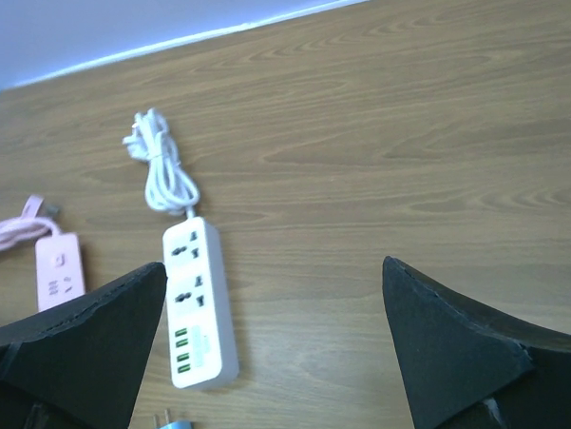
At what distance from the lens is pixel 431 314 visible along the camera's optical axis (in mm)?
98

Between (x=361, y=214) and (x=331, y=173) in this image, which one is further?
(x=331, y=173)

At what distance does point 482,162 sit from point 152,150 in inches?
13.83

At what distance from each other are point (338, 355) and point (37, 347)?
262mm

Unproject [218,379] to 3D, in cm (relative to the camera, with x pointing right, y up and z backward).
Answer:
(-5.6, -13.6, -30.7)

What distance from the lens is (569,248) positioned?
0.276m

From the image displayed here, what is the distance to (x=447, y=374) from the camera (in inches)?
3.47

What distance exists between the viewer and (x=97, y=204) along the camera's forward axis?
49.7 cm

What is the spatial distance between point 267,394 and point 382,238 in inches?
6.48

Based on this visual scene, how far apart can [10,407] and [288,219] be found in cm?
31.7

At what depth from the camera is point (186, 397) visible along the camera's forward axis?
1.090 feet

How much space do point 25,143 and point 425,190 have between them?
2.168 feet

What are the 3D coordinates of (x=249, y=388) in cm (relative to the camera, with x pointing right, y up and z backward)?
(-3.1, -14.8, -31.5)

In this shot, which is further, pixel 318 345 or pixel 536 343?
pixel 318 345

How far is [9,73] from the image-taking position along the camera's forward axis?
766mm

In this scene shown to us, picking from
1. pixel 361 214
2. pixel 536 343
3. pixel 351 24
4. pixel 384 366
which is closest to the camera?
pixel 536 343

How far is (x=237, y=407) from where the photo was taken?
0.312m

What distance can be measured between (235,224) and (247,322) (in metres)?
0.106

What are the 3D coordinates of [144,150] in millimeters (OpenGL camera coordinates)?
(-179, 81, -479)

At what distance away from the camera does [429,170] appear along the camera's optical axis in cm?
34.5

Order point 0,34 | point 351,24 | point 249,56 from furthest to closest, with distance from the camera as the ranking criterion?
point 0,34, point 249,56, point 351,24

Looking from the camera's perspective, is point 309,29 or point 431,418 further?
point 309,29

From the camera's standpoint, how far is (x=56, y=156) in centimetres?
58.8
